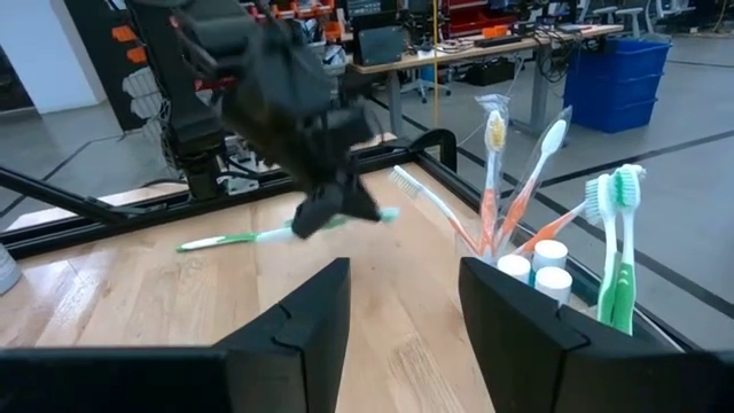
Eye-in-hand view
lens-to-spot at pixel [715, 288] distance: 53.6 inches
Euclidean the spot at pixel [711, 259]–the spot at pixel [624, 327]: 70.3 inches
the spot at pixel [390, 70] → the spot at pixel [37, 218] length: 73.8 inches
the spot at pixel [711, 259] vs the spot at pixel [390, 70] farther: The spot at pixel [390, 70]
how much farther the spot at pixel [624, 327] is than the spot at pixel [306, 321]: 6.0 inches
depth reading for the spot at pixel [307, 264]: 18.0 inches
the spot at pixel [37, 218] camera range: 25.7 inches
